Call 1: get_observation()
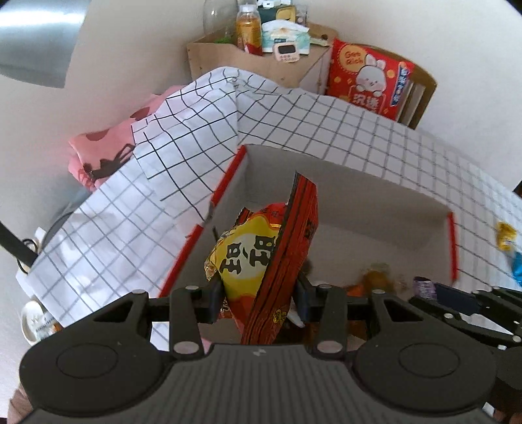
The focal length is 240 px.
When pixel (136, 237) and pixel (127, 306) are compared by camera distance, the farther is pixel (136, 237).
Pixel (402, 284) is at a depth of 28.7 centimeters.
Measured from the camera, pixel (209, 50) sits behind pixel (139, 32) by 13.9 centimeters.
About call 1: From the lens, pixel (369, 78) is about 79.4 centimeters away.
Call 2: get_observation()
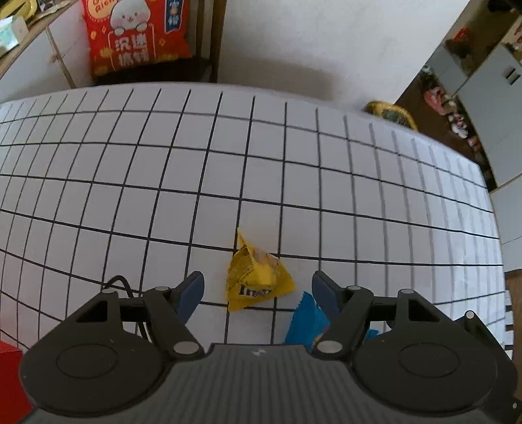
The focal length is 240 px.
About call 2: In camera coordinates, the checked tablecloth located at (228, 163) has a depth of 23.0 centimeters.
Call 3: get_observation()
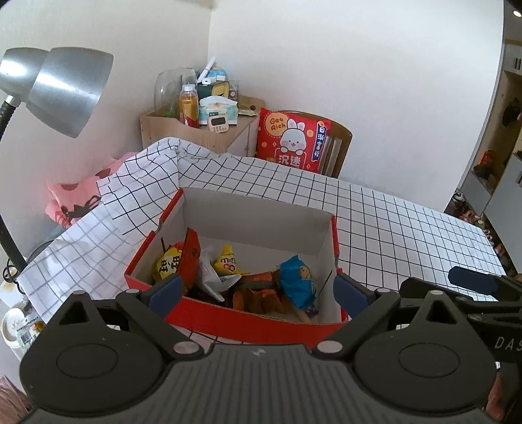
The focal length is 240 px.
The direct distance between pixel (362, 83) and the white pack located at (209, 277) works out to 117.5 centimeters.
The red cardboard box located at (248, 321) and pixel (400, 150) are 129.7 centimeters apart.
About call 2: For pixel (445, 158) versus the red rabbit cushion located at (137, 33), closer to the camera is pixel (445, 158).
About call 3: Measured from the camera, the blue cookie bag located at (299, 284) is 35.1 centimeters away.
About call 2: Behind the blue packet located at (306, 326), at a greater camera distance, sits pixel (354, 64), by 61.7 centimeters.
